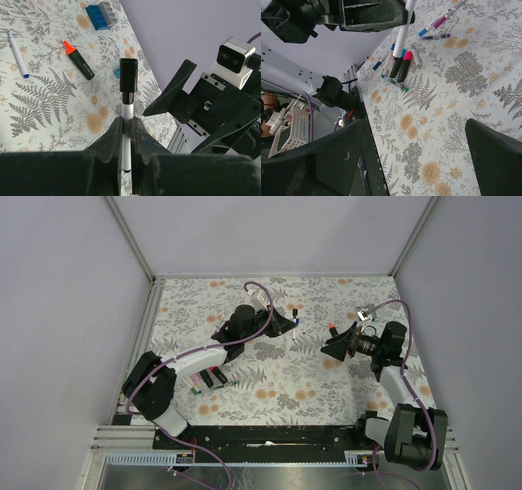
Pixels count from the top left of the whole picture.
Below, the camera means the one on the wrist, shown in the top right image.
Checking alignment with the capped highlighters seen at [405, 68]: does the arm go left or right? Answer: Left
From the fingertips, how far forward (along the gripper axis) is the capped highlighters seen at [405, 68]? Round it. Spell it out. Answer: Thirty-three centimetres
